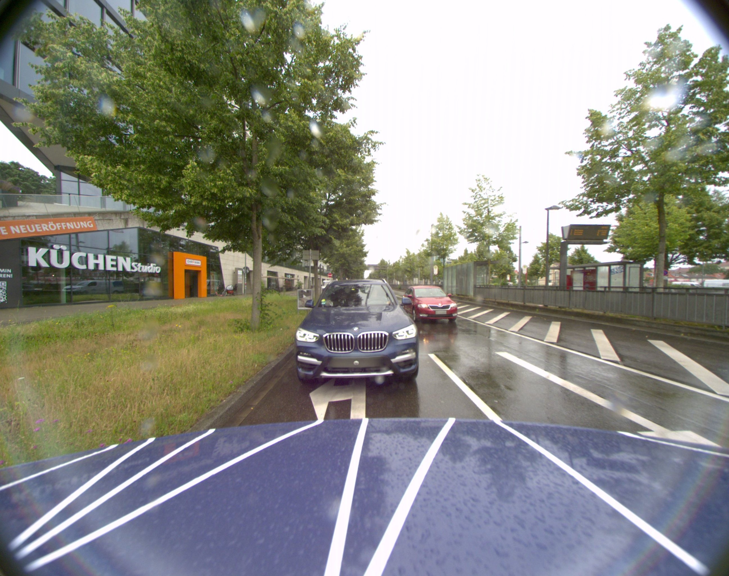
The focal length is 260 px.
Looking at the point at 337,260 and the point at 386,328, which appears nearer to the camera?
the point at 386,328

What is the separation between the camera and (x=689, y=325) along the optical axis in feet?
21.0

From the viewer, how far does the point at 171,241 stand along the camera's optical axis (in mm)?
36375

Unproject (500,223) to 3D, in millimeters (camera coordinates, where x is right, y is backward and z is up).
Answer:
(9073, -17230, 4554)

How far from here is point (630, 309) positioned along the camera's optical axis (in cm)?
783

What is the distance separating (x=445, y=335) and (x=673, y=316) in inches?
227

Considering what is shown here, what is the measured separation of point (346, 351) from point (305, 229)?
304 inches

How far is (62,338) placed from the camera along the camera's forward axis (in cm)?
603

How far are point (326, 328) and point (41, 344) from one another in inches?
273

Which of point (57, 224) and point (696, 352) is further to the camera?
point (57, 224)

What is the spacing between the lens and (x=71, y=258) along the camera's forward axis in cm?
1429

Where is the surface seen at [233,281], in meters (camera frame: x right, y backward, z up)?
(-16.39, -31.69, 1.14)

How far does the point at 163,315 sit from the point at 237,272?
75.7ft

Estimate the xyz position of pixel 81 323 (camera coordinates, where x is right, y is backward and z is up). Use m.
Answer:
(-9.43, -8.48, -1.09)

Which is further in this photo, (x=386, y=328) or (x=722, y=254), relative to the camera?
(x=722, y=254)

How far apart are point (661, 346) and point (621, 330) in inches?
58.4

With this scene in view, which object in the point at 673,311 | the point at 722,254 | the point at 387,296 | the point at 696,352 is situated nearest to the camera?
the point at 387,296

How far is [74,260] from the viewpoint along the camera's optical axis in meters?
14.4

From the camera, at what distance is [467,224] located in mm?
16804

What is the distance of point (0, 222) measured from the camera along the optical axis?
11.6 m

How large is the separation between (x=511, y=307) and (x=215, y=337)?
1369 cm

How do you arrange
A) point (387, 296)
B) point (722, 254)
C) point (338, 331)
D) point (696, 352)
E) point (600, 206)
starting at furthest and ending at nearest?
point (722, 254) > point (600, 206) > point (696, 352) > point (387, 296) > point (338, 331)

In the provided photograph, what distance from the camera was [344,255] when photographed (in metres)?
33.8
